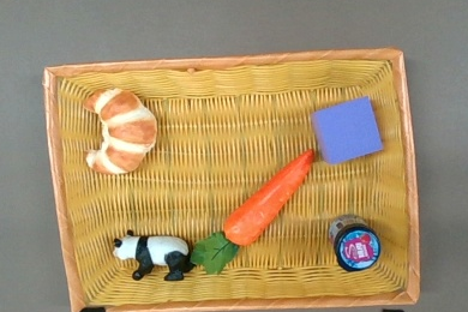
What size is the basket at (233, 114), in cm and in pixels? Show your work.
Real size: about 39.8 cm
Opposite edges: (55, 193), (415, 174)
Size in the image = sqrt((415 - 55)^2 + (193 - 174)^2) = 361 px
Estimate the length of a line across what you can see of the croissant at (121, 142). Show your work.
Real size: about 9.7 cm
Opposite edges: (118, 88), (123, 173)
Size in the image = sqrt((123 - 118)^2 + (173 - 88)^2) = 85 px
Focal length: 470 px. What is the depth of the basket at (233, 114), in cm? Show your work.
Depth = focal length * real size / size in the image = 470 * 39.8 / 361 = 51.8 cm
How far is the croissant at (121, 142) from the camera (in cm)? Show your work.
Depth = focal length * real size / size in the image = 470 * 9.7 / 85 = 53.6 cm
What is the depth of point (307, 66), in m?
0.516
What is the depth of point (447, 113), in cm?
56.7
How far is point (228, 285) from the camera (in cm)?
55.7
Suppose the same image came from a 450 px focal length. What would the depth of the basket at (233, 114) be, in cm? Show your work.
Depth = focal length * real size / size in the image = 450 * 39.8 / 361 = 49.6 cm
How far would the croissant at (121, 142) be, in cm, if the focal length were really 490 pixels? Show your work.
Depth = focal length * real size / size in the image = 490 * 9.7 / 85 = 55.9 cm
